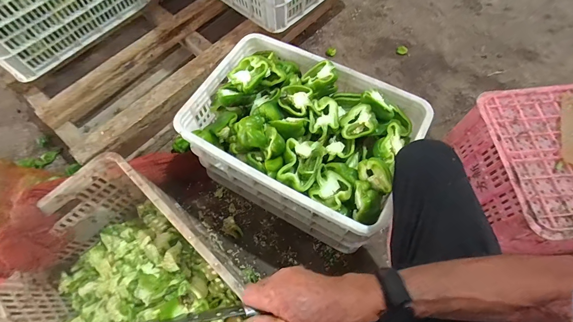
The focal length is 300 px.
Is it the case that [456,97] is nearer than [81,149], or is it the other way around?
[81,149]

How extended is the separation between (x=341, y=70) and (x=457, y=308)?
21.60 inches

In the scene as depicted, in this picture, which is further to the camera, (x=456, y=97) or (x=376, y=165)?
(x=456, y=97)

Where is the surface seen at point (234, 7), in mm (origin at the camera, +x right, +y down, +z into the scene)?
(-176, -521, 1016)

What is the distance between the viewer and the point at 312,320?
32.8cm

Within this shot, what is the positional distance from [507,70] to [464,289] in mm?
1125

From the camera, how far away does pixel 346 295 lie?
336 millimetres

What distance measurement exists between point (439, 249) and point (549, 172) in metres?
0.374

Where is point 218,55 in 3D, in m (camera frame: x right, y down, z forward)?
(-0.209, -0.324, 0.917)

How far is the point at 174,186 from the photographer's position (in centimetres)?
87.2

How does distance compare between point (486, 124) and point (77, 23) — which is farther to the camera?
point (77, 23)

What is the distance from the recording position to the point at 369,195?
0.581m

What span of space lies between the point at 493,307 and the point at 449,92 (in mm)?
935

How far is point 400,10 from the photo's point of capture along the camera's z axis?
3.997 ft

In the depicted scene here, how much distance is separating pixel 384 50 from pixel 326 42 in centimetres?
22.0

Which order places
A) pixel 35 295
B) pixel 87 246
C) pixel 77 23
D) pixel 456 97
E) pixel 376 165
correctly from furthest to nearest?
pixel 456 97, pixel 77 23, pixel 87 246, pixel 35 295, pixel 376 165

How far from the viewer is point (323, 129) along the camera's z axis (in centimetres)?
66.6

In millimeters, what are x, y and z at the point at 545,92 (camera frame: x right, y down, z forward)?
(598, -158, 690)

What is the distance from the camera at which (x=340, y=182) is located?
0.633 metres

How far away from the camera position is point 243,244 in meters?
0.824

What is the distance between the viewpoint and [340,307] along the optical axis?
32.9cm

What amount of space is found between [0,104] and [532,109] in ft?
5.619

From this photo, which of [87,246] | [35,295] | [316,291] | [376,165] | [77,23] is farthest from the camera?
[77,23]
